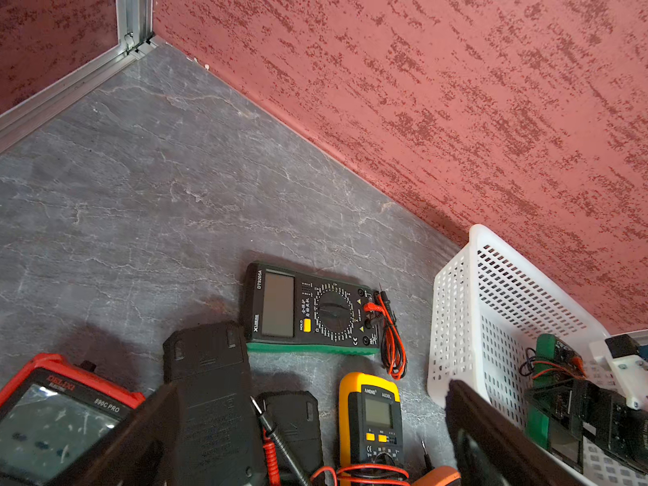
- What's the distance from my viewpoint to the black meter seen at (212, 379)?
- 21.2 cm
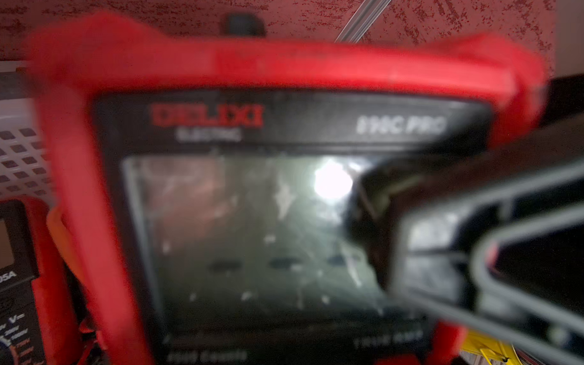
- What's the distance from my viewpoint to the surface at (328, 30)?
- 49.1 cm
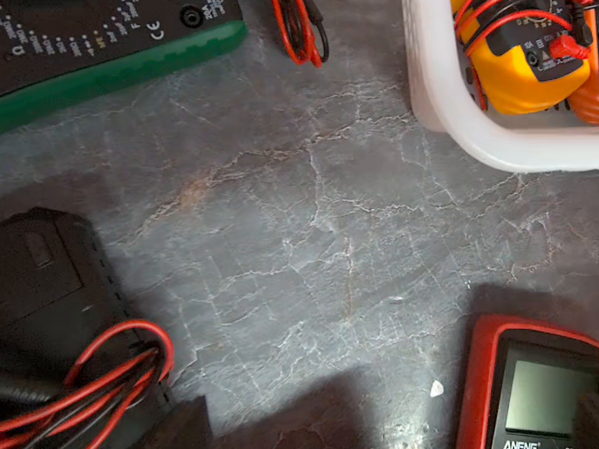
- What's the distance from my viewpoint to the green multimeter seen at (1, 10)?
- 18.8 cm
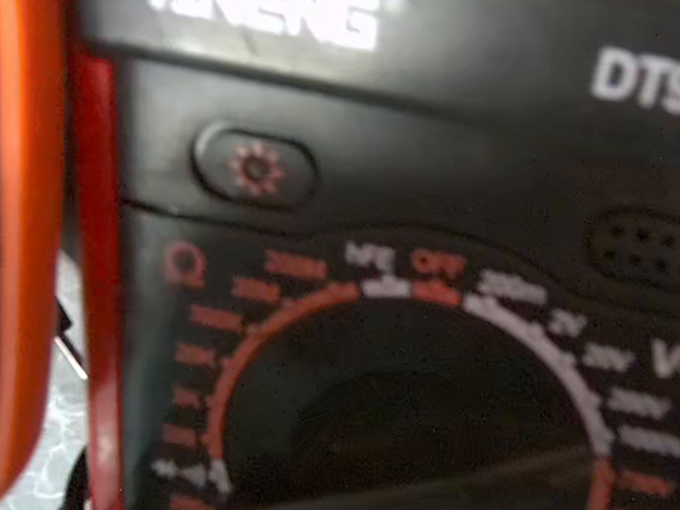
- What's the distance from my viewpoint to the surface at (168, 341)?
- 7.4 cm
